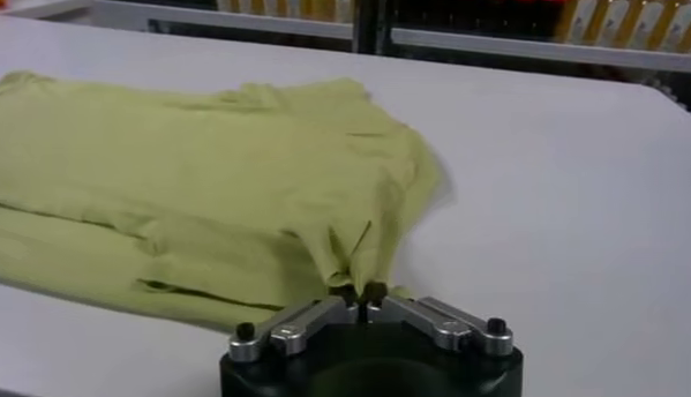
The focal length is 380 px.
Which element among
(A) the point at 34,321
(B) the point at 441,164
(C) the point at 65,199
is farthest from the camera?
(B) the point at 441,164

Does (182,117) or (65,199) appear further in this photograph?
(182,117)

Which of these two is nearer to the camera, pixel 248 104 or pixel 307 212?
pixel 307 212

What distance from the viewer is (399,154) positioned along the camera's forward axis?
374 mm

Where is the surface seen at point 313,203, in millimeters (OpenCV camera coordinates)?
(-25, 4, 302)

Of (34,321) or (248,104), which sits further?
(248,104)

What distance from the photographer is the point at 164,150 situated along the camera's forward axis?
36.8 centimetres

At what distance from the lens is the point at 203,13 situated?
114.2cm

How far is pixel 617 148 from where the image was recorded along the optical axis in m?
0.42

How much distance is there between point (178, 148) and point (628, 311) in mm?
389

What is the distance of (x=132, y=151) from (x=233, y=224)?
0.527 feet

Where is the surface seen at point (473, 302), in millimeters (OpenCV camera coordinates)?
(84, 68, 247)

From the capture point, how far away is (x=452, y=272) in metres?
0.27

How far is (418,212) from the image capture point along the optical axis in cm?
31.8

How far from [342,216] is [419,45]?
3.037 ft

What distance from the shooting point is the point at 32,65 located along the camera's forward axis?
1.802 feet

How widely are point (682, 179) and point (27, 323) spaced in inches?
21.77

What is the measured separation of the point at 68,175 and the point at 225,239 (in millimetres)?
176

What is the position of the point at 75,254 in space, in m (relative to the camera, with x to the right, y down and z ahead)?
(-0.196, 0.041, 0.276)

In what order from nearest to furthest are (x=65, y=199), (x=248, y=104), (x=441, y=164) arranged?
(x=65, y=199) < (x=441, y=164) < (x=248, y=104)

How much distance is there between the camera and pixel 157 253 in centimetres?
27.0

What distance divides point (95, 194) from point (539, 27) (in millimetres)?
1097

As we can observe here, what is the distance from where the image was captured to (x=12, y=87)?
45.3 centimetres
